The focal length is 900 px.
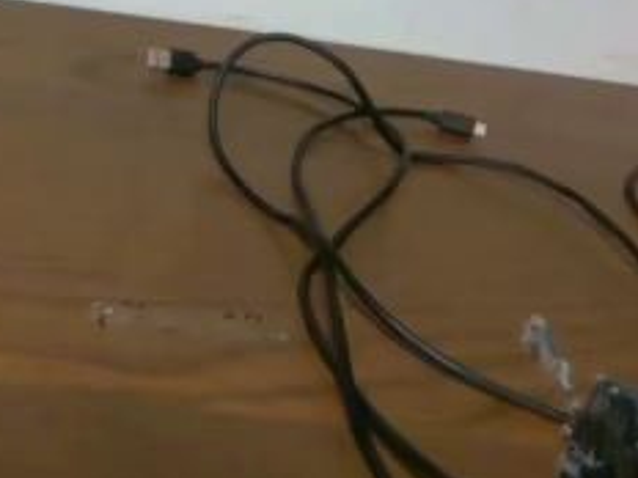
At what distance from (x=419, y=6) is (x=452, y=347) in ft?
1.023

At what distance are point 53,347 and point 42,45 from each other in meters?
0.264

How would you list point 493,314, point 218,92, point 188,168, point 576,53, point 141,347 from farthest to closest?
point 576,53 → point 218,92 → point 188,168 → point 493,314 → point 141,347

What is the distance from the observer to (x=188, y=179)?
450mm

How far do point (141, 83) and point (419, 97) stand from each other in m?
0.185

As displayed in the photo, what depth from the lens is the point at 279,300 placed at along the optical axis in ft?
1.289

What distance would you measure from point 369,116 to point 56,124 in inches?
7.68

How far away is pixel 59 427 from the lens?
303mm

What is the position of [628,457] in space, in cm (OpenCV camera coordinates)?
(2.7, 2.0, 9.2)

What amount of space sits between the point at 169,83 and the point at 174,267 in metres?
0.177

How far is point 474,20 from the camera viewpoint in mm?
650

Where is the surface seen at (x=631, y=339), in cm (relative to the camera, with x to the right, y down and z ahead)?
(13.3, 4.3, 44.3)

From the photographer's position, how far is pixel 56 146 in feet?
1.445

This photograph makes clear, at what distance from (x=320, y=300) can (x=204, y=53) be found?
24.1 cm

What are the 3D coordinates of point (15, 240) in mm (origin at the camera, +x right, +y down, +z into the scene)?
(-131, 2, 374)

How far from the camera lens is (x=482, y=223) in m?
0.490

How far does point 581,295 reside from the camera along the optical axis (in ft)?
1.515

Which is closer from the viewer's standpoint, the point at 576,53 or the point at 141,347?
the point at 141,347

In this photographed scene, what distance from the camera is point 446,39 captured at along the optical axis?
655mm

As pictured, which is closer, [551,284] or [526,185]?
[551,284]

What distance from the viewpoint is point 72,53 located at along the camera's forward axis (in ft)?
1.743

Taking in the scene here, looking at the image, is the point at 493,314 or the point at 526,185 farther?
the point at 526,185

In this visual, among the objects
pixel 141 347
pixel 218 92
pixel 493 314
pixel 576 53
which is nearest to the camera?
pixel 141 347
